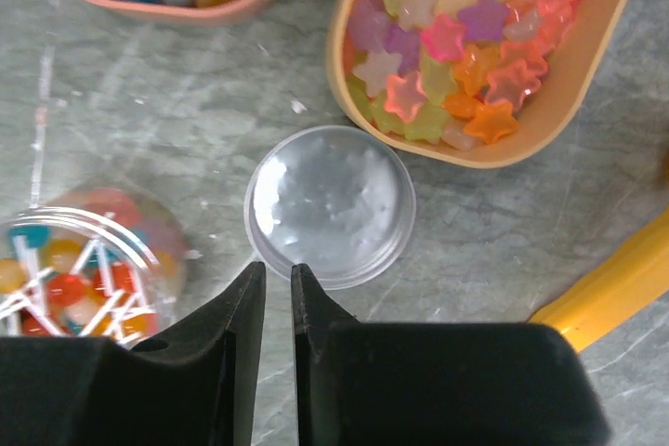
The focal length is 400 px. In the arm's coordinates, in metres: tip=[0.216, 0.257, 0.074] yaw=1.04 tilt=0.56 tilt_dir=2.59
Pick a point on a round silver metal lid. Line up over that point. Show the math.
Round silver metal lid: pixel (329, 211)
Spot straight below the gripper: (282, 218)
Error right in the picture: about 0.025 m
Error up in the picture: about 0.003 m
Picture right, in the arm's axes = (cos(yaw), sin(yaw)) = (cos(1.04), sin(1.04)) = (0.506, 0.862)
Picture up, in the arm's axes = (-sin(yaw), cos(yaw)) = (-0.862, 0.506)
Move = error right * picture right + error up * picture up = 0.025 * (0.506, 0.862) + 0.003 * (-0.862, 0.506) = (0.010, 0.023) m
Goal = tip + move = (0.216, 0.257) + (0.010, 0.023) = (0.226, 0.280) m
Distance to move = sqrt(0.010^2 + 0.023^2) = 0.025 m
Lined up before the move (within 0.02 m)? 0.025 >= 0.02, so no
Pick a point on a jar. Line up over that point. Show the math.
Jar: pixel (72, 271)
Spot straight below the gripper: (282, 218)
Error right in the picture: about -0.086 m
Error up in the picture: about -0.006 m
Picture right, in the arm's axes = (cos(yaw), sin(yaw)) = (cos(1.04), sin(1.04)) = (0.506, 0.862)
Picture up, in the arm's axes = (-sin(yaw), cos(yaw)) = (-0.862, 0.506)
Move = error right * picture right + error up * picture up = -0.086 * (0.506, 0.862) + (-0.006) * (-0.862, 0.506) = (-0.038, -0.077) m
Goal = tip + move = (0.216, 0.257) + (-0.038, -0.077) = (0.178, 0.180) m
Distance to move = sqrt((-0.038)^2 + (-0.077)^2) = 0.086 m
Lined up before the move (within 0.02 m)? 0.086 >= 0.02, so no
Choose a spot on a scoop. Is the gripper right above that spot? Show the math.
Scoop: pixel (638, 273)
Spot straight below the gripper: (282, 218)
Error right in the picture: about 0.175 m
Error up in the picture: about -0.022 m
Picture right, in the arm's axes = (cos(yaw), sin(yaw)) = (cos(1.04), sin(1.04)) = (0.506, 0.862)
Picture up, in the arm's axes = (-sin(yaw), cos(yaw)) = (-0.862, 0.506)
Move = error right * picture right + error up * picture up = 0.175 * (0.506, 0.862) + (-0.022) * (-0.862, 0.506) = (0.108, 0.140) m
Goal = tip + move = (0.216, 0.257) + (0.108, 0.140) = (0.324, 0.397) m
Distance to move = sqrt(0.108^2 + 0.140^2) = 0.177 m
Lined up (within 0.02 m)? 0.177 >= 0.02, so no
